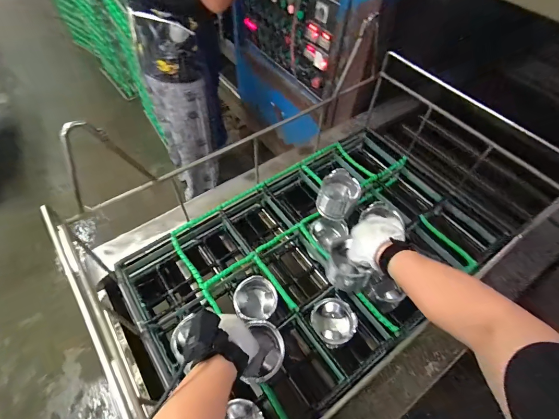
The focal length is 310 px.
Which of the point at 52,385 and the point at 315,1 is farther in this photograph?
the point at 52,385

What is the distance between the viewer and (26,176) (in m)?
1.904

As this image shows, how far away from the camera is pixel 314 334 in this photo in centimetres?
62.4

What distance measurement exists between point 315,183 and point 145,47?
2.466 feet

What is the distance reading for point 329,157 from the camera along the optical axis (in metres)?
0.985

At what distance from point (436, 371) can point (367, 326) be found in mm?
153

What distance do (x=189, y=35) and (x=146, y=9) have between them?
0.494 ft

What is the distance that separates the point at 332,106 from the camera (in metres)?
1.216

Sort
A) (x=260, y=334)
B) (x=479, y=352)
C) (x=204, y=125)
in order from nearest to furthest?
(x=479, y=352)
(x=260, y=334)
(x=204, y=125)

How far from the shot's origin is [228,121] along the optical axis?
2105 millimetres

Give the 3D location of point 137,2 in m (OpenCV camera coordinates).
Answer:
(-0.452, -0.658, 0.990)

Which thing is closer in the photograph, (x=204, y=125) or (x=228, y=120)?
(x=204, y=125)

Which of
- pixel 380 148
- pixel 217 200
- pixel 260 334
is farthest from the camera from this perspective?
pixel 380 148

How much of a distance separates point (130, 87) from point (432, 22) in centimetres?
214.3

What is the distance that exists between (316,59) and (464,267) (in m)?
0.833

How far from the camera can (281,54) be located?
4.207ft

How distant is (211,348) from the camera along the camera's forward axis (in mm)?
396

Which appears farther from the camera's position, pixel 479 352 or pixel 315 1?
pixel 315 1

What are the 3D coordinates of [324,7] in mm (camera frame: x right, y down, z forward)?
(142, -643, 998)

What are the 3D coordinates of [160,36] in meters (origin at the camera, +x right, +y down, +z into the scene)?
(-0.382, -0.555, 1.000)

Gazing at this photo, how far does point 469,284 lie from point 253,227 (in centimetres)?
56.2

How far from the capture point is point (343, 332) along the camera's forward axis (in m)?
0.678

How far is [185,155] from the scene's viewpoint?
4.321ft
